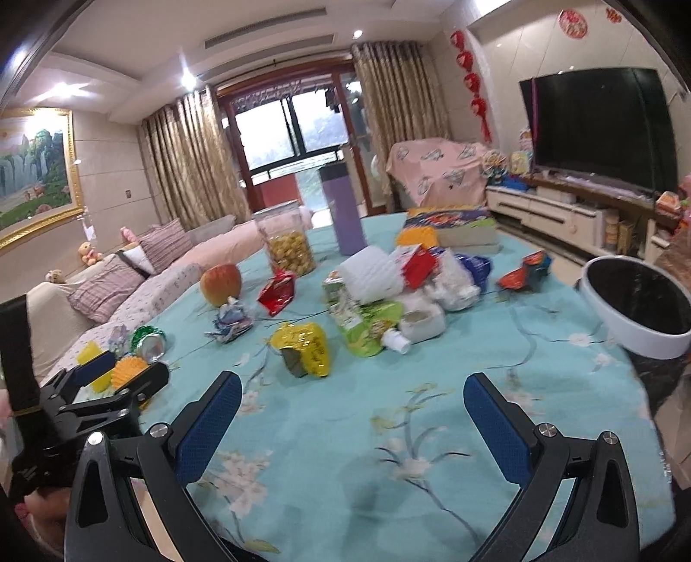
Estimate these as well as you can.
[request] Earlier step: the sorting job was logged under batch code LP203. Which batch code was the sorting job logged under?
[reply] The sorting job was logged under batch code LP203.
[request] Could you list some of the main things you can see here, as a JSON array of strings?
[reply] ["table with a floral cloth", "apple", "clear jar", "purple bottle", "crumpled wrappers", "green pouch", "white bin", "television", "sofa", "cushions", "curtains", "framed painting", "gripper jaws"]
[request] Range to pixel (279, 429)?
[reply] Estimated at 0.19 metres.
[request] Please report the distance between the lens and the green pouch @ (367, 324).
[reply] 0.24 metres.
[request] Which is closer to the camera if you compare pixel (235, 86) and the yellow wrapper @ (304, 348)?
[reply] I'd say the yellow wrapper @ (304, 348).
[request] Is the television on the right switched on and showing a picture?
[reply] No, its screen is dark.
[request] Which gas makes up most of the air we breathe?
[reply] Nitrogen
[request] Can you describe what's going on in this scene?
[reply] A gripper with dark jaws is held over a table covered in a floral cloth, where wrappers, packets, a jar and other odds and ends are scattered. Behind it is a living room with a sofa, a television, patterned curtains and red wall decorations. Daylight comes in through the large window at the back.
